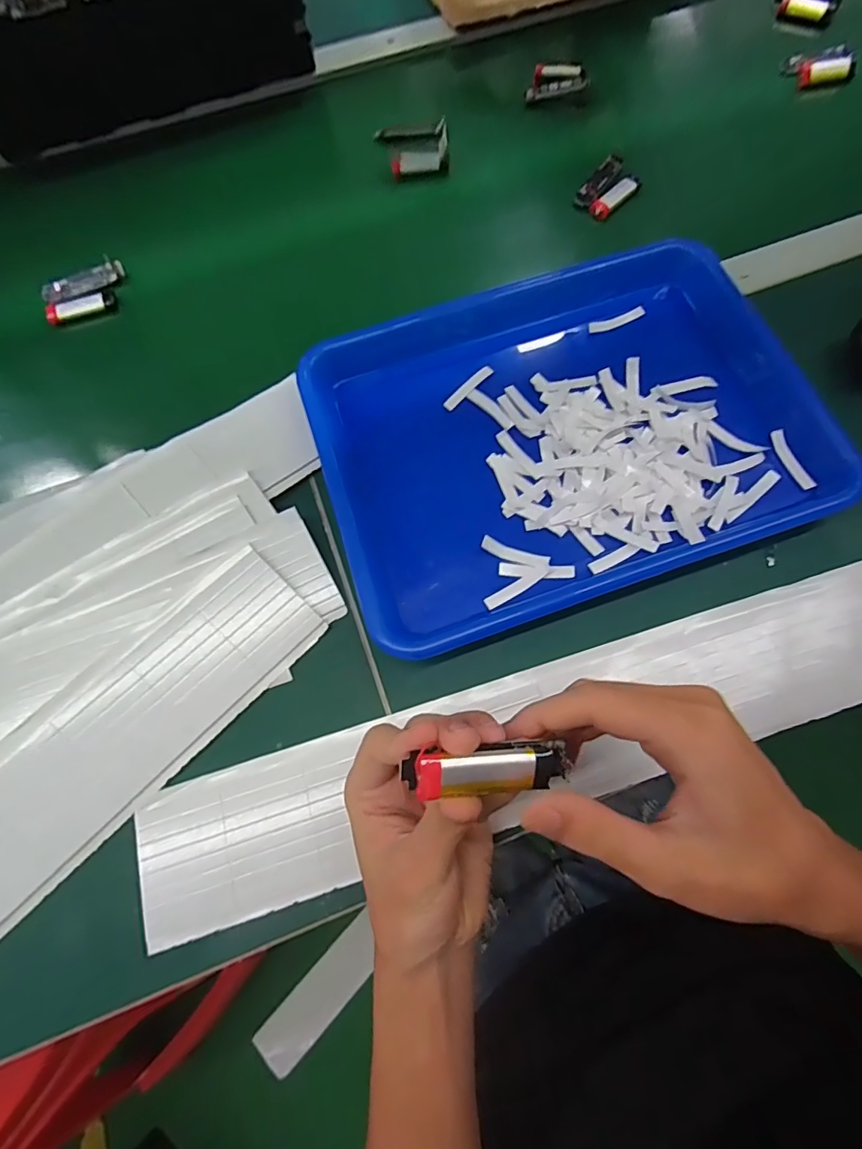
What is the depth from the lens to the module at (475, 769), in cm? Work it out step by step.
Edges: (401, 777), (569, 762)
True size across the view ≈ 6.7 cm
Apparent size = √((569 − 401)² + (777 − 762)²) = 169 px
Focal length ≈ 510 px
Distance = focal length × true size / apparent size = 510 × 6.7 / 169 = 20.2 cm
